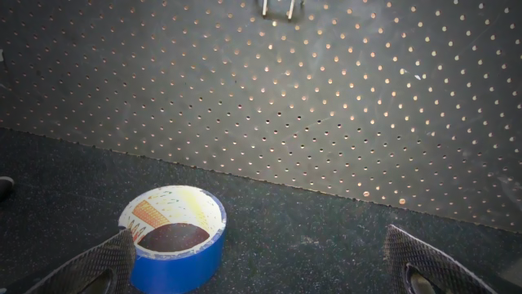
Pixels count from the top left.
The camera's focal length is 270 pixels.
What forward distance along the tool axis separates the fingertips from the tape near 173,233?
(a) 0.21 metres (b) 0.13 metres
b

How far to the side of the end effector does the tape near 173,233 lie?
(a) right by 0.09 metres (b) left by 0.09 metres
b

